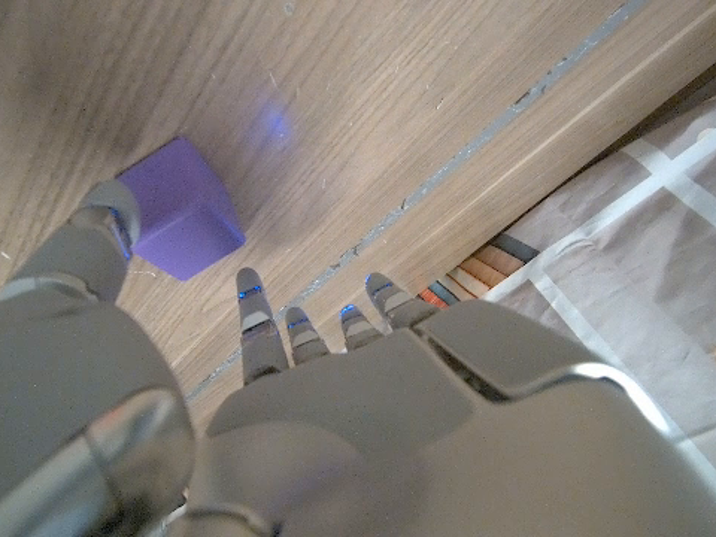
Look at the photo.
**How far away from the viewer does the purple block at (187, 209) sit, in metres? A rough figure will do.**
About 0.13 metres.

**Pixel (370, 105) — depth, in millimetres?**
About 198 millimetres.

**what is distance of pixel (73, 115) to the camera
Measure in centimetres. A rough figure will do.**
About 12 centimetres.

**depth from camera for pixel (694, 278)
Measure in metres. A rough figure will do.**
About 0.41 metres.

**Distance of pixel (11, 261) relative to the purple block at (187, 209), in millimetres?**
About 107 millimetres.

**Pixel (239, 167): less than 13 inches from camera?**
Yes.

